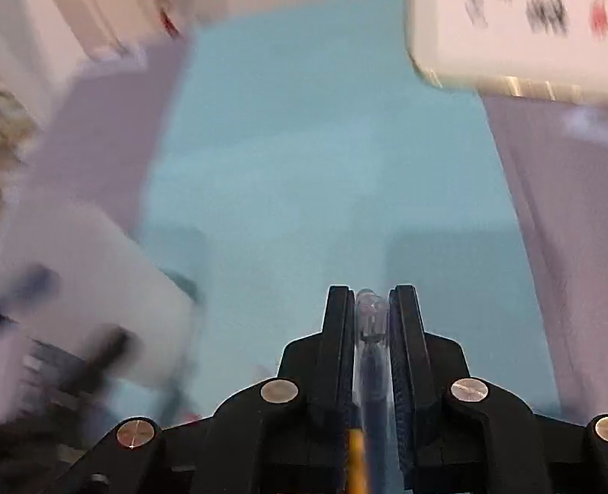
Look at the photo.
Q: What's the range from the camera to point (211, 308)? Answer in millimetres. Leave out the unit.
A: 284
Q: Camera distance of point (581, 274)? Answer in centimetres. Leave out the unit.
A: 22.5
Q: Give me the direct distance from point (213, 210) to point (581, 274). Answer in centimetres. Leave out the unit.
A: 23.7
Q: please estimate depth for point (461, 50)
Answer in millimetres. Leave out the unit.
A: 295
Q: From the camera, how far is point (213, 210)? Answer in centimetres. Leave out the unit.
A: 32.1
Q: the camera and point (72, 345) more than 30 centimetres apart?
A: No.
